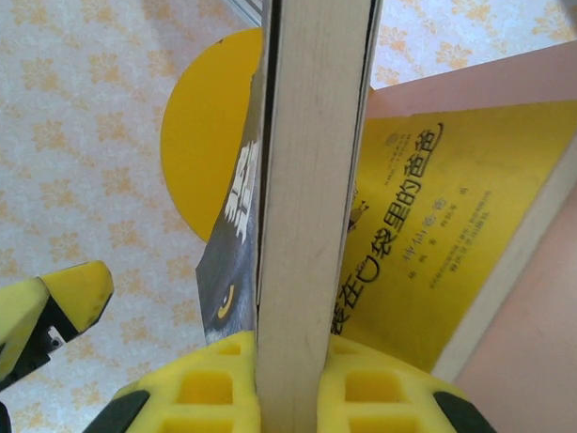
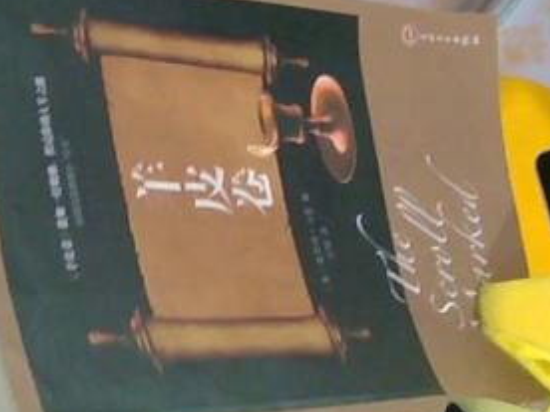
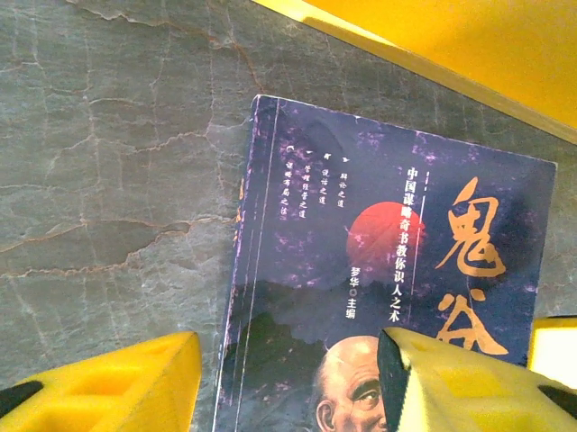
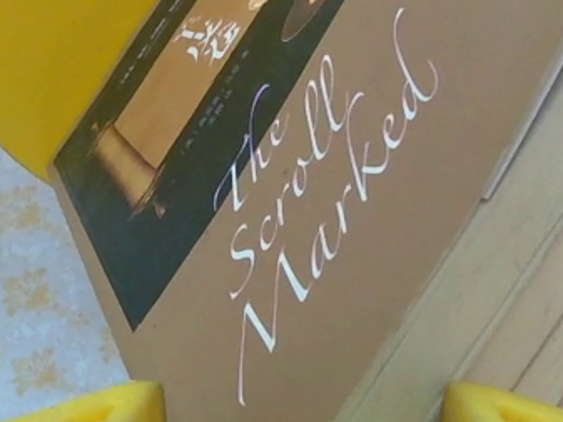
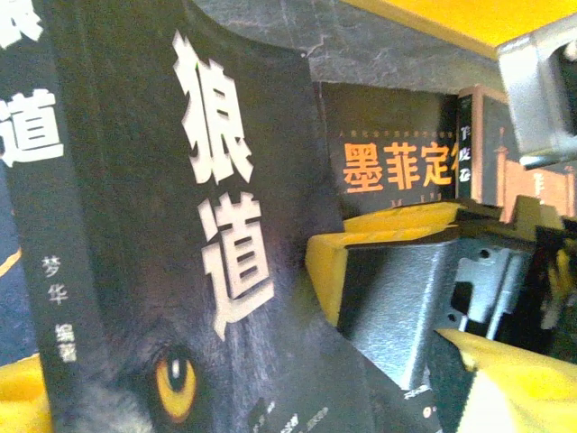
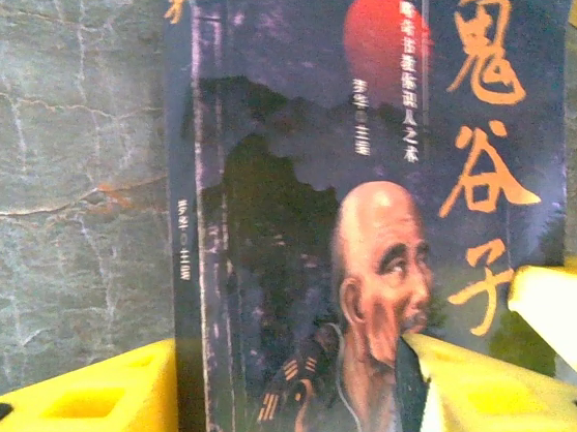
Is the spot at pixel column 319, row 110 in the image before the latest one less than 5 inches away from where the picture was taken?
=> no
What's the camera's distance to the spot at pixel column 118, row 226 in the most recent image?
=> ~4.5 inches
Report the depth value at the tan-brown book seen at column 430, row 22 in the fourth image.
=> ~4.2 inches
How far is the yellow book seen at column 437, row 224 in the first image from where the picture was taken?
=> ~6.3 inches
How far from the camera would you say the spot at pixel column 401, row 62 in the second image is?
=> ~11.3 inches
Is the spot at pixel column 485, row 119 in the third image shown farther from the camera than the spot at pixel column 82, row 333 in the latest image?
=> yes
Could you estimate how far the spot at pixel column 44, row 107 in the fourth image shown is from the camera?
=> ~10.1 inches
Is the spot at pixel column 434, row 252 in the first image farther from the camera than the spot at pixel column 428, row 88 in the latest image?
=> yes
